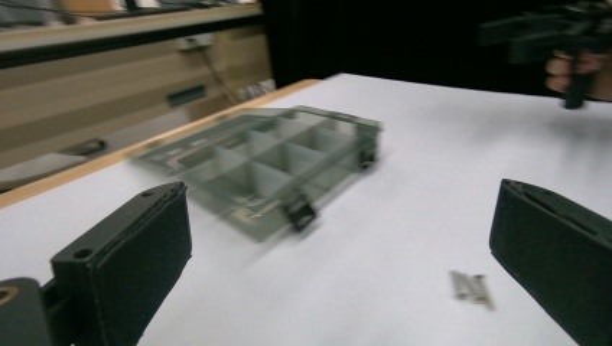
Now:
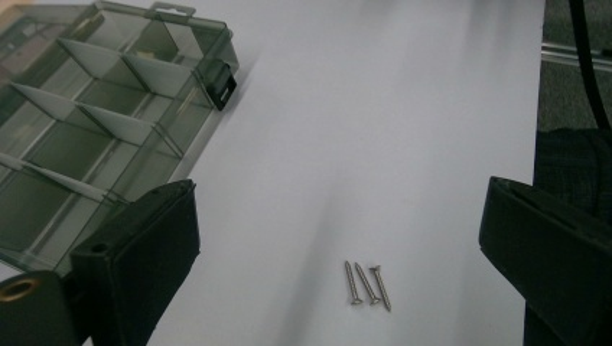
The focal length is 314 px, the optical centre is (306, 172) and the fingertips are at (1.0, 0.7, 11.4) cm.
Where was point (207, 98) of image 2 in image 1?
[356, 160]
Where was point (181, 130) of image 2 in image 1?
[330, 176]
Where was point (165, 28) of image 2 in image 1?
[335, 122]
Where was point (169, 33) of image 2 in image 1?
[336, 127]
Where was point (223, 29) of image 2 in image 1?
[376, 126]
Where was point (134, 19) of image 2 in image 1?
[316, 116]
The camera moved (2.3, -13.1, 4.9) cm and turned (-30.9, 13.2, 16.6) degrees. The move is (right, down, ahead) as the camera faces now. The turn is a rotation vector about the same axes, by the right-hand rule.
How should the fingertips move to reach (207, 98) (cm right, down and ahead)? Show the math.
Same point in image 1: (356, 160)
Lens distortion: small
Without the rotation = (356, 160) rotated by (30.9, -13.2, -16.6) degrees = (250, -36)
Shift in y = -36 - 98 = -134 px
Pixels from centre = -36 - 172 = -208 px
Depth = (focal length * move down - pixels from centre * move ahead) / shift = (314 * (-13.1) - (-208) * 4.9) / (-134) = (-4113.4 - (-1019.2)) / (-134) = -3094.2 / (-134) = 23.1 cm
Right of the camera = (x - centre x) * depth / focal length = (207 - 306) * 23.1 / 314 = -7.3 cm
Down from the camera = (y - centre y) * depth / focal length = (98 - 172) * 23.1 / 314 = -5.4 cm
Offset = (right, down, depth) - fingertips = (-7.3, -5.4, 23.1) - (1.0, 0.7, 11.4) = (-8.3, -6.1, 11.7) cm
Between the fingers? no
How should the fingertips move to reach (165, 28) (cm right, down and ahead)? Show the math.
Same point in image 1: (335, 122)
Lens distortion: small
Without the rotation = (335, 122) rotated by (30.9, -13.2, -16.6) degrees = (208, -88)
Shift in y = -88 - 28 = -116 px
Pixels from centre = -88 - 172 = -260 px
Depth = (focal length * move down - pixels from centre * move ahead) / shift = (314 * (-13.1) - (-260) * 4.9) / (-116) = (-4113.4 - (-1274)) / (-116) = -2839.4 / (-116) = 24.5 cm
Right of the camera ≈ -11.1 cm
Down from the camera ≈ -11.4 cm
Offset = (right, down, depth) - fingertips = (-11.1, -11.4, 24.5) - (1.0, 0.7, 11.4) = (-12.1, -12.1, 13.1) cm
Between the fingers? no
